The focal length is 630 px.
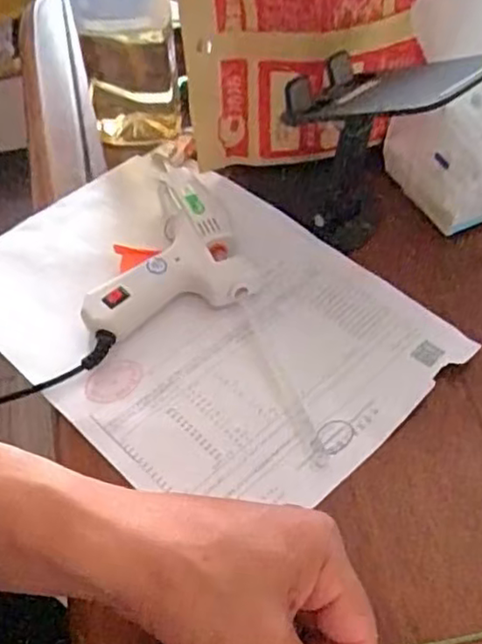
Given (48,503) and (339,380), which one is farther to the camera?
(339,380)

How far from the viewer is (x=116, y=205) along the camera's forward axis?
1.611 feet

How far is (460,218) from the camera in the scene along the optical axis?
46.4 cm

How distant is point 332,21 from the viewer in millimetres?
465

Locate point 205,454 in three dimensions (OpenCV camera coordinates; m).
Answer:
(-0.020, 0.077, 0.353)

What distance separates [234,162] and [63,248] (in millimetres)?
146

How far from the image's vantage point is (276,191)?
19.85 inches

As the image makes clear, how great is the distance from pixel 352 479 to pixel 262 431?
0.191ft

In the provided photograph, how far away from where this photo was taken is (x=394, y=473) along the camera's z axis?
1.137 feet

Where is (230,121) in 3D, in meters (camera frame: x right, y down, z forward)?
(-0.008, -0.135, 0.505)

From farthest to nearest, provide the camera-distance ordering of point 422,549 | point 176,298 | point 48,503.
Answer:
1. point 176,298
2. point 422,549
3. point 48,503

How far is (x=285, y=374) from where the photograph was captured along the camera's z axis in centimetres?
38.9

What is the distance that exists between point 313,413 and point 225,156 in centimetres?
23.3

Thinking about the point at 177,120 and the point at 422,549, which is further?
the point at 177,120

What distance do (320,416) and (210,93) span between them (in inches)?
10.05

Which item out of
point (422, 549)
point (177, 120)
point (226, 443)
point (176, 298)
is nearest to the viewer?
point (422, 549)

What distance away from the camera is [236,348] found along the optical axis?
0.402m

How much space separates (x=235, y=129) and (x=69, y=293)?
0.176 m

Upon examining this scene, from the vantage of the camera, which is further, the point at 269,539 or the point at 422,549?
the point at 422,549

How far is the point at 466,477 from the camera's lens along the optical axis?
0.344m

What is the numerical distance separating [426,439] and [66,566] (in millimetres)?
219

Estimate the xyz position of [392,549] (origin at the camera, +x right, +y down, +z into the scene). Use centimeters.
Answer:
(8.0, 12.0, 31.6)

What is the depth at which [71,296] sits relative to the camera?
0.434 meters
